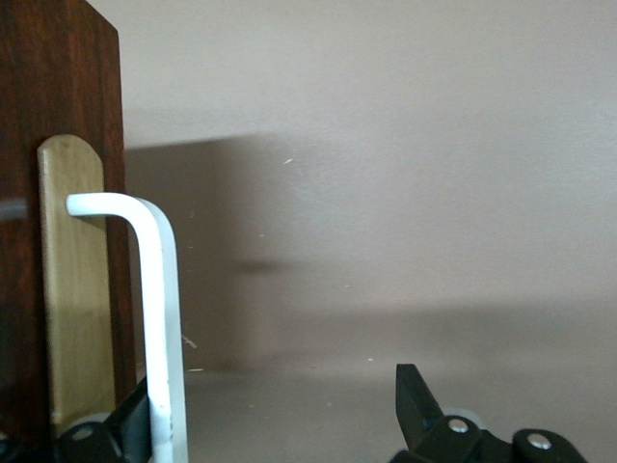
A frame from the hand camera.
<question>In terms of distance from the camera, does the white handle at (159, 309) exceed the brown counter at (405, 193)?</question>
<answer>nope</answer>
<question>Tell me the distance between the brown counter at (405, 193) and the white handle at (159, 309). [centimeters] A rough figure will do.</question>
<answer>19 cm</answer>
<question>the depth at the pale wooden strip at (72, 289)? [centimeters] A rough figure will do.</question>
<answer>13 cm</answer>
